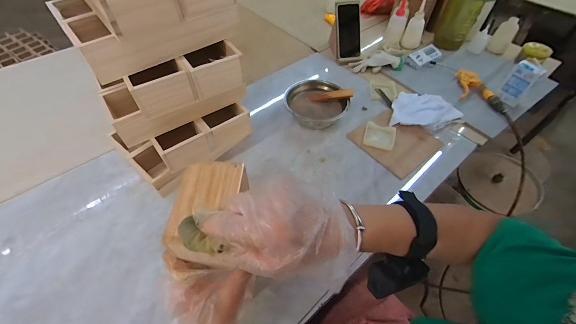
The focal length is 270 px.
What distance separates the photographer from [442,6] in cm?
103.8

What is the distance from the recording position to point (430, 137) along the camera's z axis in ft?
2.40

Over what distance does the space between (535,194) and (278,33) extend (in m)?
1.40

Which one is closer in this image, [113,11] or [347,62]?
[113,11]

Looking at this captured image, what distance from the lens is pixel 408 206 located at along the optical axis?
0.28 metres

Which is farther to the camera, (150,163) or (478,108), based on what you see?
(478,108)

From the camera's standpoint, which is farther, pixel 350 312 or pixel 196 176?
pixel 350 312

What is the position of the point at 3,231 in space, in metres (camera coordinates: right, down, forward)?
(-0.581, 0.142, 0.547)

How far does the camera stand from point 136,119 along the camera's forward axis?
0.49m

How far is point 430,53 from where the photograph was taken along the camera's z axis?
3.116 ft

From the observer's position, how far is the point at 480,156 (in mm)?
1232

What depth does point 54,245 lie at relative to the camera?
20.94 inches

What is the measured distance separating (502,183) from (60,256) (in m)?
1.61

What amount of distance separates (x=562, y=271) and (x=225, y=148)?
54.1cm

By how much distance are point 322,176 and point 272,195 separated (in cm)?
44.7

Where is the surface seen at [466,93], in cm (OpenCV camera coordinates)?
(55.3, -21.2, 82.8)

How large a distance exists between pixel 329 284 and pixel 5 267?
1.997ft

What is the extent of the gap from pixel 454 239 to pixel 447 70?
84.2 cm

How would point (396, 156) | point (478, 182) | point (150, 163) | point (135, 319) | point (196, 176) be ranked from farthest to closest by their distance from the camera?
1. point (478, 182)
2. point (396, 156)
3. point (150, 163)
4. point (135, 319)
5. point (196, 176)

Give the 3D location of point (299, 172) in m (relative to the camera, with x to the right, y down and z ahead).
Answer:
(0.028, 0.026, 0.646)

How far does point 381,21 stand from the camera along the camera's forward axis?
1.21 meters

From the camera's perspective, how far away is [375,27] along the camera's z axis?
1255 mm

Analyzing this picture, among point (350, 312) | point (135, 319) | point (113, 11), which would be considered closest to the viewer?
point (113, 11)
